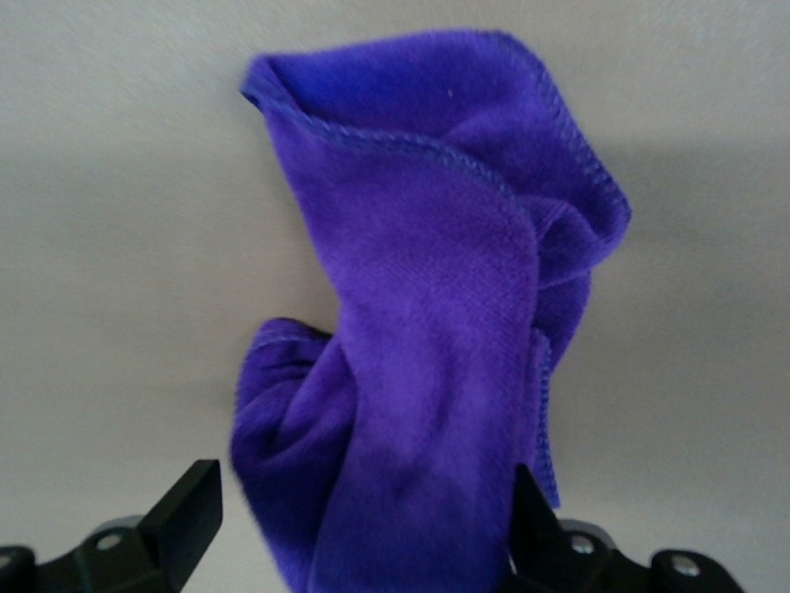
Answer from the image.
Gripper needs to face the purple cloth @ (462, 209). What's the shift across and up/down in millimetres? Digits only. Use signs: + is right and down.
[27, -87]
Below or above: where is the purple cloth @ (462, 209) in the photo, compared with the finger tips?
above
